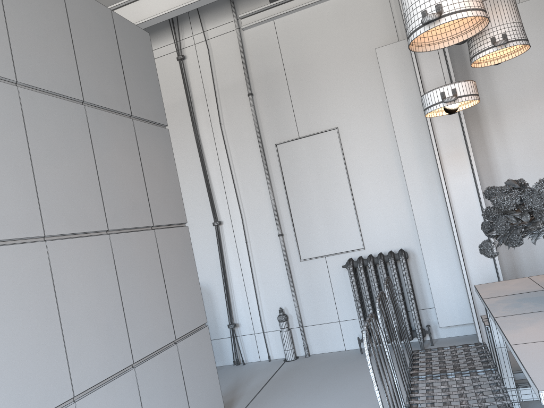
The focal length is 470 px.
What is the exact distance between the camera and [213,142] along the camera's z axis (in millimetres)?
5512

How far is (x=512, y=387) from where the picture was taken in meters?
2.87

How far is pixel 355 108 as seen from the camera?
16.4 feet

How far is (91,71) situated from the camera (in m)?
3.07

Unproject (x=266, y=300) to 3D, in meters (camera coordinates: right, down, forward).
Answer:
(-0.06, 1.09, 5.32)

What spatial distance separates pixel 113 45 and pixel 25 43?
2.90 feet

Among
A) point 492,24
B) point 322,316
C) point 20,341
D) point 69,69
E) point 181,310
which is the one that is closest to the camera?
point 20,341

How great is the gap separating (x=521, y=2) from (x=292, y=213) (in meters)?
3.05

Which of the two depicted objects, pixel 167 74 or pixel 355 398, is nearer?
pixel 355 398

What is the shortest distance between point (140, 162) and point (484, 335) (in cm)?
320

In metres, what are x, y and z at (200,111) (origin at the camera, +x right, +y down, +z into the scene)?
(-0.84, -1.09, 5.56)

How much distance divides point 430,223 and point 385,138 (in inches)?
38.9

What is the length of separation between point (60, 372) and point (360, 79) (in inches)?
156

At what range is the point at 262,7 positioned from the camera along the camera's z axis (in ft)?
17.2

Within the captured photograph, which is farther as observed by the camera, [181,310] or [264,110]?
[264,110]

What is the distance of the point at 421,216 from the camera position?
4.65 meters

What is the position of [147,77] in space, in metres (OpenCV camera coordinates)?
(-0.99, -1.01, 3.75)

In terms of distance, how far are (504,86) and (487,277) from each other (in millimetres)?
1797

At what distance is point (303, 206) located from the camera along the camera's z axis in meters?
5.18

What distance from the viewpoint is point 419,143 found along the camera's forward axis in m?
4.65

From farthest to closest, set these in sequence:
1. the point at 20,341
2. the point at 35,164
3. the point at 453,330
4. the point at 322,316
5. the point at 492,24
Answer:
the point at 322,316 → the point at 453,330 → the point at 492,24 → the point at 35,164 → the point at 20,341

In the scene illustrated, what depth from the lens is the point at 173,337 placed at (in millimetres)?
3298

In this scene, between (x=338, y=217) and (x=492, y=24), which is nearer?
(x=492, y=24)
